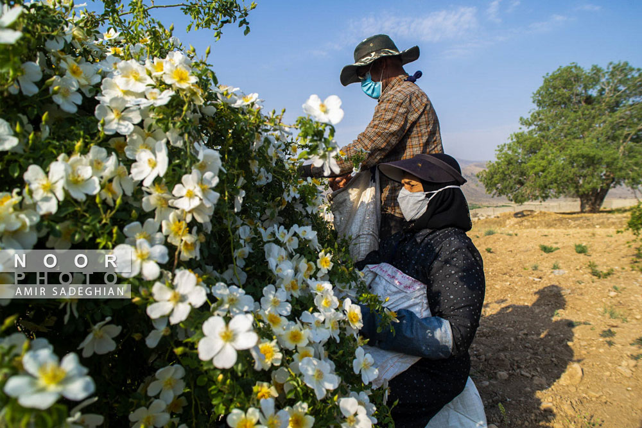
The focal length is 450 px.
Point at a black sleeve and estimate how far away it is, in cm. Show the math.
Position in the image: (458, 289)
Endpoints: (454, 235), (460, 354)
Span in pixels = √((460 − 454)² + (354 − 235)²) = 119 px
Physical span ≈ 35.1 cm
Depth = focal length × physical span / span in pixels = 450 × 35.1 / 119 = 132.7 cm
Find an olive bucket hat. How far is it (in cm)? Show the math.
Position in the image: (373, 54)
Endpoints: (341, 70), (418, 46)
Span in pixels = √((418 − 341)² + (70 − 46)²) = 81 px
Physical span ≈ 33.6 cm
Depth = focal length × physical span / span in pixels = 450 × 33.6 / 81 = 186.7 cm
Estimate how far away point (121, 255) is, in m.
0.724
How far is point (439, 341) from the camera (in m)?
1.228
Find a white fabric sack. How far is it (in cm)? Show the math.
Position in the image: (358, 213)
Endpoints: (358, 172), (359, 260)
Span in pixels = √((359 − 358)² + (260 − 172)²) = 88 px
Physical span ≈ 31.1 cm
Depth = focal length × physical span / span in pixels = 450 × 31.1 / 88 = 159.0 cm
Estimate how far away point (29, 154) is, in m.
0.721
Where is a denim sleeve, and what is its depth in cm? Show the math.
Position in the image: (410, 334)
Endpoints: (363, 326), (452, 342)
Span in pixels = √((452 − 363)² + (342 − 326)²) = 90 px
Physical span ≈ 24.6 cm
Depth = focal length × physical span / span in pixels = 450 × 24.6 / 90 = 123.0 cm
